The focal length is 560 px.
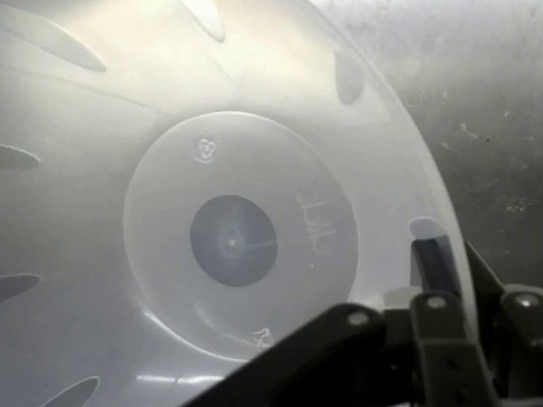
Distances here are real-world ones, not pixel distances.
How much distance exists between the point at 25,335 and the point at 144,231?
0.060 m

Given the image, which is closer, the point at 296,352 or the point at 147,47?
the point at 296,352

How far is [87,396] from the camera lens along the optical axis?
233 millimetres

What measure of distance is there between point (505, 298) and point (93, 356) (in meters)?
0.178

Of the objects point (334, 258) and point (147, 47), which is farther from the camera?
point (334, 258)

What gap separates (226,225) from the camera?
9.47 inches

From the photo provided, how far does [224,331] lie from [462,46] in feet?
0.521

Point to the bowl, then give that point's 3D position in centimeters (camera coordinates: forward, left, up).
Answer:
[232, 169], at (23.4, 1.5, 1.4)

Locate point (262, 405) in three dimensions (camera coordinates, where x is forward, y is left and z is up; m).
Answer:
(0.094, 0.001, -0.034)

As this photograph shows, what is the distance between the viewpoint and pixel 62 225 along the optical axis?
241 millimetres

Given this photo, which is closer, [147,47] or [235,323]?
[147,47]

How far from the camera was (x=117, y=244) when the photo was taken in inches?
9.87

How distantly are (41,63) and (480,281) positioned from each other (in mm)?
165

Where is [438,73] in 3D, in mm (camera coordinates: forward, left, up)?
(234, -71, 56)

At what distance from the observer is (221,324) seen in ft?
0.810

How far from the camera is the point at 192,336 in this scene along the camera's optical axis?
0.818 feet

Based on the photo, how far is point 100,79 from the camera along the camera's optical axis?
21.7cm

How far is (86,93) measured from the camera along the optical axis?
0.723ft
